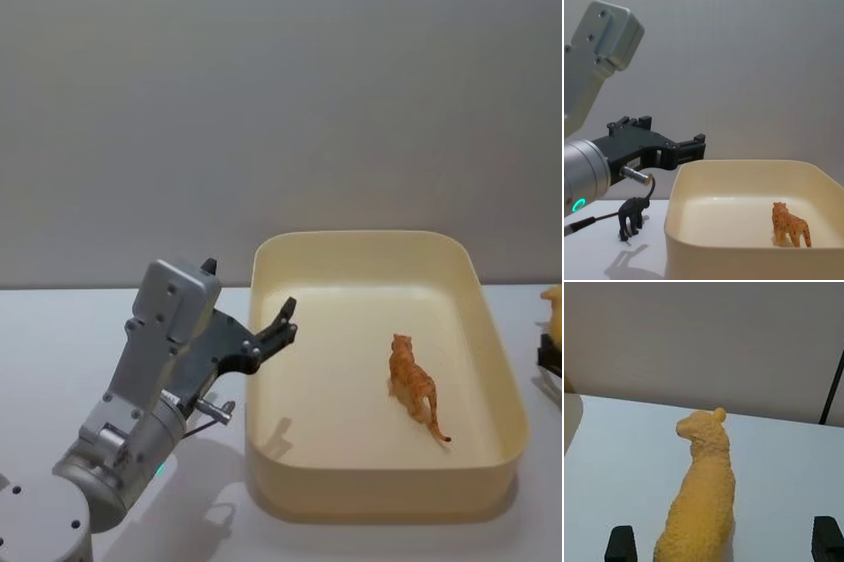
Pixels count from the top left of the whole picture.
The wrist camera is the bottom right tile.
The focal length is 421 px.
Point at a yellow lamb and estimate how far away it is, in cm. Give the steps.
Position in the image: (701, 510)
Opposite edges: (667, 513), (734, 522)
Apparent span = √((734 − 667)² + (522 − 513)²) = 68 px
Real span ≈ 2.8 cm
Distance = focal length × real span / apparent span = 421 × 2.8 / 68 = 17.3 cm
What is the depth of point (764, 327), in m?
0.268
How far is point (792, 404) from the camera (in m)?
0.309
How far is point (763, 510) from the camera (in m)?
0.246
